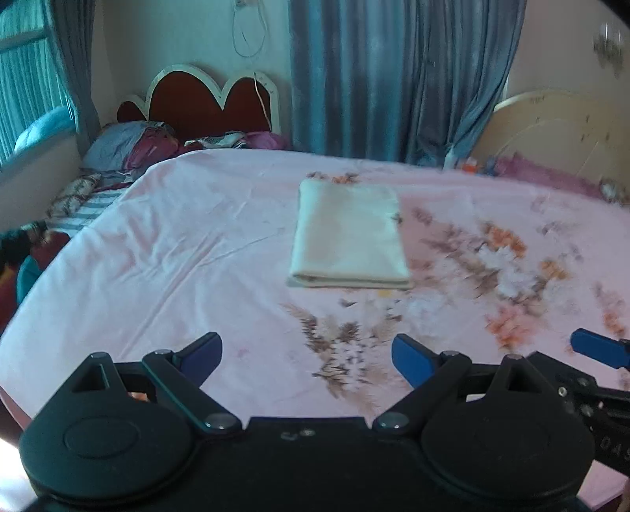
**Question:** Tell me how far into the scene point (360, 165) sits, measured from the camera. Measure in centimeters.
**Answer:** Point (360, 165) sits about 74.2 centimeters away.

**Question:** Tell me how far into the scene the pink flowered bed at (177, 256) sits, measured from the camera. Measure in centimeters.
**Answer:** The pink flowered bed at (177, 256) sits about 49.1 centimeters away.

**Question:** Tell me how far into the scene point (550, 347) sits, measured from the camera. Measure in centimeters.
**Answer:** Point (550, 347) sits about 31.7 centimeters away.

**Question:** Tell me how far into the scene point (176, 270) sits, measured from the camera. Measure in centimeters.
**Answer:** Point (176, 270) sits about 46.5 centimeters away.

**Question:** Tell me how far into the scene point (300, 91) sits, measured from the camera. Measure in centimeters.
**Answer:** Point (300, 91) sits about 154.9 centimeters away.

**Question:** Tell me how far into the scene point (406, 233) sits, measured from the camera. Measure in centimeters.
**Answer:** Point (406, 233) sits about 52.4 centimeters away.

